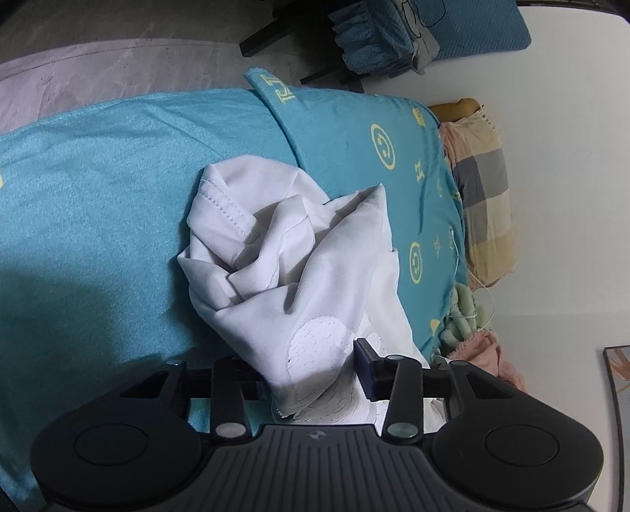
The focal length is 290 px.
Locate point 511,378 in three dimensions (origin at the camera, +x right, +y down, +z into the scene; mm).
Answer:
(538, 286, 647)

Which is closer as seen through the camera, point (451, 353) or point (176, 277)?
point (176, 277)

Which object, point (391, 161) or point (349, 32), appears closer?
point (391, 161)

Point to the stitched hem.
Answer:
[225, 204]

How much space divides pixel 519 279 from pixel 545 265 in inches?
6.21

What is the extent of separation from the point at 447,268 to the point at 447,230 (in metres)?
0.117

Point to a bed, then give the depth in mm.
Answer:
(98, 189), 110 mm

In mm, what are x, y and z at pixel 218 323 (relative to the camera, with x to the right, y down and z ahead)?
(-39, 19, 110)

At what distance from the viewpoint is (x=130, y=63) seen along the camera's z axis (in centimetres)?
40.5

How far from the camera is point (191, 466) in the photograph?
4.6 cm

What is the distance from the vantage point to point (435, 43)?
834 mm

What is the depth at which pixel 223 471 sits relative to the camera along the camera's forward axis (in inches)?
1.83

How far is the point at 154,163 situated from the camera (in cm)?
13.5

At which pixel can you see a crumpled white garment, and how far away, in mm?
[282, 251], 131 mm

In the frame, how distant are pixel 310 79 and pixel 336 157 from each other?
2.754 feet

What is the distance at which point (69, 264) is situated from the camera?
96 millimetres

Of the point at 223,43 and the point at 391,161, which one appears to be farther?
the point at 223,43

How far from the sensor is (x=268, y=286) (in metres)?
0.122

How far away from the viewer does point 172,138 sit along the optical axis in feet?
0.478

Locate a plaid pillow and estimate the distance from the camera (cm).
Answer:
(483, 204), 93.7 cm

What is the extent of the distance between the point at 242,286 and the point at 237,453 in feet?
0.247
